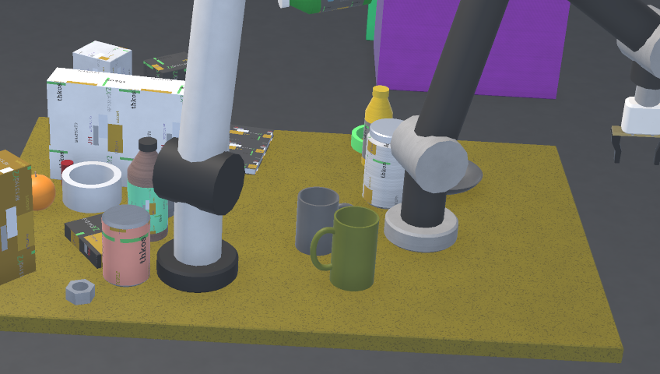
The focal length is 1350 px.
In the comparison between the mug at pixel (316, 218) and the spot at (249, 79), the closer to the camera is the mug at pixel (316, 218).
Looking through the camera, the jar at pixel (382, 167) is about 234 cm away.
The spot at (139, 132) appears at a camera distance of 234 cm.
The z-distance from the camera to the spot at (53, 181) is 239 cm.
